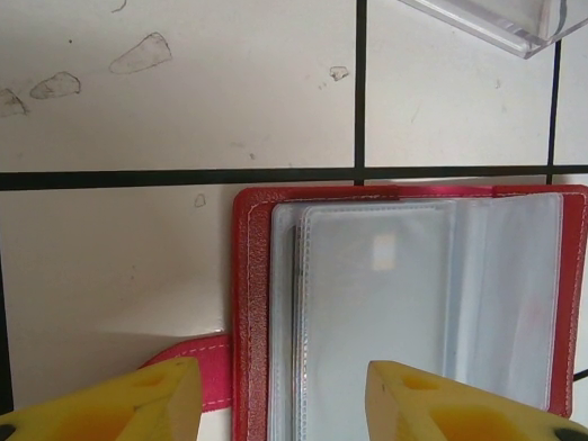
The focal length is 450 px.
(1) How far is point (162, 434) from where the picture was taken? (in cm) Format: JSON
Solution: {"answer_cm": 6.7}
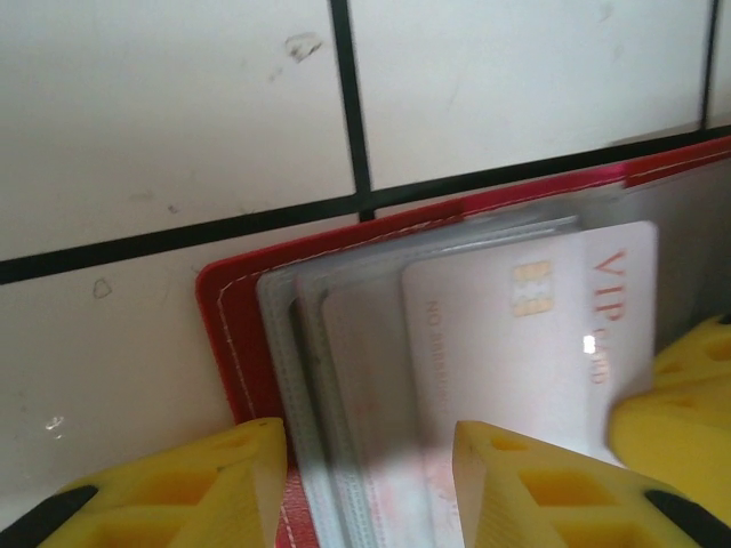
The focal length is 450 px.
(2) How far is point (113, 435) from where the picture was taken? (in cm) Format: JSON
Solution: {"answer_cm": 8.7}
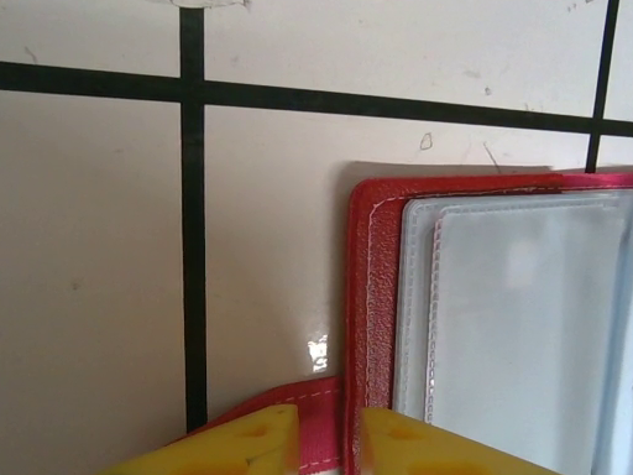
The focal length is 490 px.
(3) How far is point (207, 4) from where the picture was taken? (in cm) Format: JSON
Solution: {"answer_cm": 8.1}
